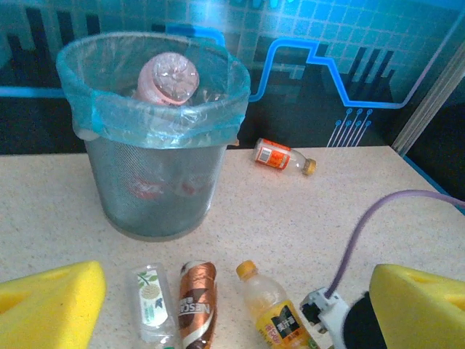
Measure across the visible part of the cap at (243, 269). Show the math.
True span ≈ 3.1 cm
Endpoints: (237, 273), (254, 263)
Span in pixels = sqrt((254 - 237)^2 + (273 - 263)^2) = 20 px
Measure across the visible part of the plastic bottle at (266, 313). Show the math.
True span ≈ 5.5 cm
Endpoints: (254, 321), (288, 300)
Span in pixels = sqrt((288 - 254)^2 + (321 - 300)^2) = 40 px
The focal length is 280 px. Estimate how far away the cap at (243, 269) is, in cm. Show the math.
Depth = focal length * true span / span in pixels = 280 * 3.1 / 20 = 43.4 cm
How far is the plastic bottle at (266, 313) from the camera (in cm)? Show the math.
Depth = focal length * true span / span in pixels = 280 * 5.5 / 40 = 38.5 cm
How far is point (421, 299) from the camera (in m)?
0.069
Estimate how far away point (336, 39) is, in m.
0.636
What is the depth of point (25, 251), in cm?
45.1
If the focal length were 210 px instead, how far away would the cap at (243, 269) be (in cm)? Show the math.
Depth = focal length * true span / span in pixels = 210 * 3.1 / 20 = 32.5 cm
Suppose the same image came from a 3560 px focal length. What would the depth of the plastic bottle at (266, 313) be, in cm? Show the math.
Depth = focal length * true span / span in pixels = 3560 * 5.5 / 40 = 489.5 cm
